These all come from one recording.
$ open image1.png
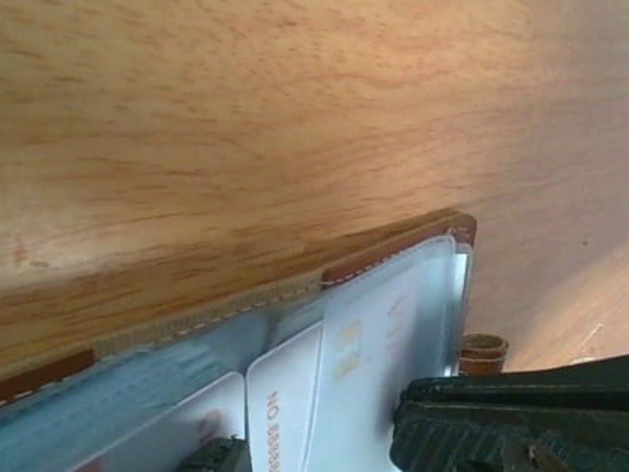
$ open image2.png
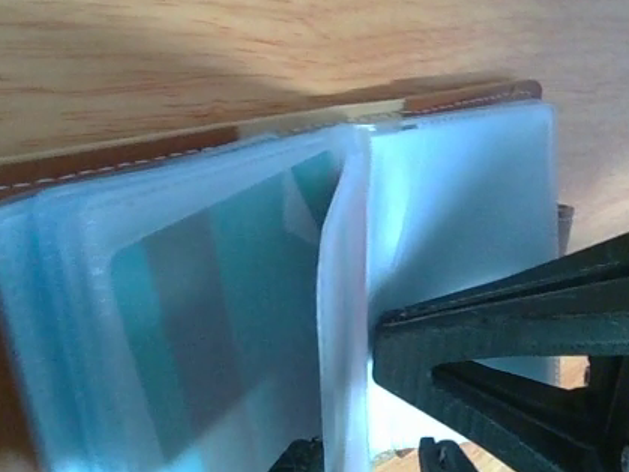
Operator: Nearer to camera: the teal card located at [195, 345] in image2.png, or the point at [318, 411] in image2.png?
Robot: The teal card located at [195, 345] in image2.png.
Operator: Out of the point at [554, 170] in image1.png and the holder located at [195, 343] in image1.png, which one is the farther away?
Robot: The point at [554, 170] in image1.png.
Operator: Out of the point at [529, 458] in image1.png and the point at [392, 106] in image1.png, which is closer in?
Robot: The point at [529, 458] in image1.png.
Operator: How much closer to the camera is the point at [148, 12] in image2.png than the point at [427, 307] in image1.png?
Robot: 3.9 centimeters.
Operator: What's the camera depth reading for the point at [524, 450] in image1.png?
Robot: 8.5 centimeters.
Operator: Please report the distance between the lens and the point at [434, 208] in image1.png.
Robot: 14.1 centimeters.
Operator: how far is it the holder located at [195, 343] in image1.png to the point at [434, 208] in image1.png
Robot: 7.2 centimeters.
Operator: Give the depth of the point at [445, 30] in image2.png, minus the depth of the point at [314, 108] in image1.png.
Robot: 4.1 centimeters.
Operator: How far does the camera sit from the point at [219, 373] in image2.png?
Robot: 11.4 centimeters.
